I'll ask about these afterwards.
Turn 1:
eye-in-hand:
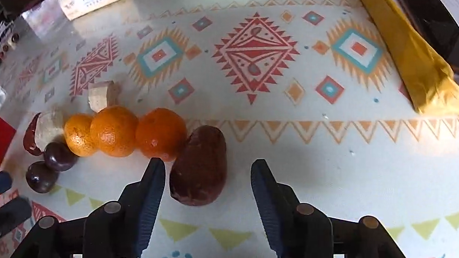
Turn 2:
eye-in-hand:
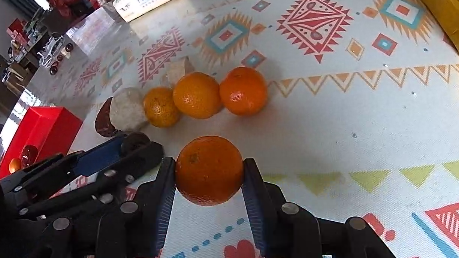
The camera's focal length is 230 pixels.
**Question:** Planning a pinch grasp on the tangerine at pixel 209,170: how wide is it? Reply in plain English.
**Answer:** A gripper closing on the tangerine at pixel 209,170 needs an opening of about 0.032 meters.

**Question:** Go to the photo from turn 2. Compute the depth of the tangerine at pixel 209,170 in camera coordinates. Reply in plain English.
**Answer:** The distance between the lens and the tangerine at pixel 209,170 is 0.101 meters.

